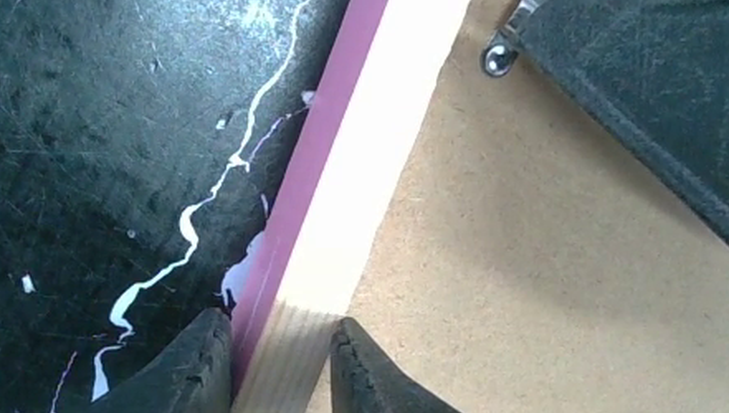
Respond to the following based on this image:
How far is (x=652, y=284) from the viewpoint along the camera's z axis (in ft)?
0.604

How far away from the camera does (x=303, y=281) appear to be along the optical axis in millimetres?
138

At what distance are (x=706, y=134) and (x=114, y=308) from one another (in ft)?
0.372

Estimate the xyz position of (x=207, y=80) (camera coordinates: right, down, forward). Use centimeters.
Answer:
(-3.1, -2.5, 14.1)

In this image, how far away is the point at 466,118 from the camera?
0.506ft

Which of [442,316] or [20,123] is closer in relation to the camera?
[20,123]

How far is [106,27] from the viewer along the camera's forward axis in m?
0.132

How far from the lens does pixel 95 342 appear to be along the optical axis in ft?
0.474

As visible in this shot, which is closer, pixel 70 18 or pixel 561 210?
pixel 70 18

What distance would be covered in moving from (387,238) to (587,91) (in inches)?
2.02

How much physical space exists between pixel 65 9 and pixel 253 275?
0.208 feet

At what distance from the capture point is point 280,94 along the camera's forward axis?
0.147 m

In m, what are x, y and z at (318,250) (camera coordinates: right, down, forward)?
(-0.009, 0.009, 0.138)

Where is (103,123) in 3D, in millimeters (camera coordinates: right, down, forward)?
(-51, -16, 135)

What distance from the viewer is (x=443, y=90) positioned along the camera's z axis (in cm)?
15.0

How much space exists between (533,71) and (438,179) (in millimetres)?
30

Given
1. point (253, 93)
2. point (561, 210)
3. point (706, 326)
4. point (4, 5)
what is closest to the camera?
point (4, 5)

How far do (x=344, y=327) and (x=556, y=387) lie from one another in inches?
2.92

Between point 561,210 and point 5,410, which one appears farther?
point 561,210

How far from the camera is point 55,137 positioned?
0.133 metres

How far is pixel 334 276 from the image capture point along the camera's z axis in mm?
140

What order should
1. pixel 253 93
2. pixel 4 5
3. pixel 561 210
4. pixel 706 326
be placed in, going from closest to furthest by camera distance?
pixel 4 5 < pixel 253 93 < pixel 561 210 < pixel 706 326
